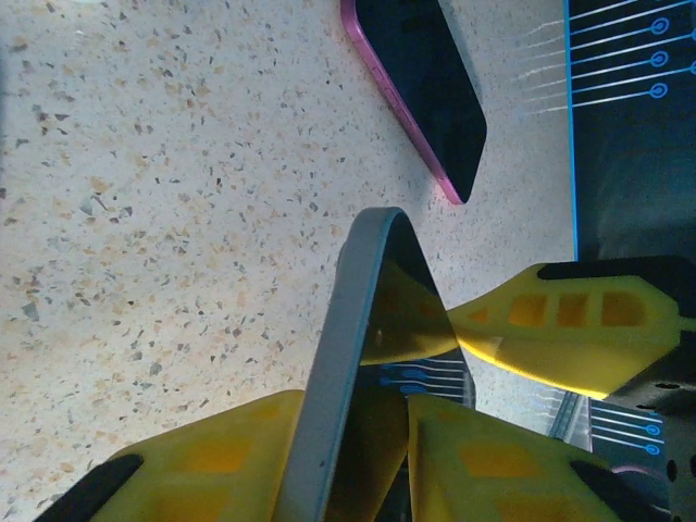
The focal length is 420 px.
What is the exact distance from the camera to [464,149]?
0.866 feet

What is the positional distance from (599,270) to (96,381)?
14.1 cm

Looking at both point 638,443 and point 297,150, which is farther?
point 638,443

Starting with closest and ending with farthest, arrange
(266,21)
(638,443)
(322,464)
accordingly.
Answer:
(322,464), (266,21), (638,443)

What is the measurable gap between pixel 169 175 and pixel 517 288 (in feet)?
0.361

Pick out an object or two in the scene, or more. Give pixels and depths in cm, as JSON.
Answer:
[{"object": "speckled bench", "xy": [164, 218], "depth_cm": 12.2}]

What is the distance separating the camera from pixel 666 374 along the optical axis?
116mm

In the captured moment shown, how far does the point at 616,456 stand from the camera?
680 millimetres

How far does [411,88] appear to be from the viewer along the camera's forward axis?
210 mm

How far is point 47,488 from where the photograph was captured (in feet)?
0.332

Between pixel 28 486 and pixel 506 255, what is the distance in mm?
337

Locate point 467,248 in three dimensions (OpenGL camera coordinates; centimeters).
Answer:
(8.2, 0.8, -29.1)

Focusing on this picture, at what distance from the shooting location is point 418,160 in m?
0.235

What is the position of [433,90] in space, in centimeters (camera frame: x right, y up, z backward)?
(4.6, 9.2, -22.8)

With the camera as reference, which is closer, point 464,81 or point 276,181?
point 276,181

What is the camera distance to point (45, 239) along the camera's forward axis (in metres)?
0.099

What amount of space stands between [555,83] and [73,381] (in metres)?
0.531

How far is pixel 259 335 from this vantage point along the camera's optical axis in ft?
0.496
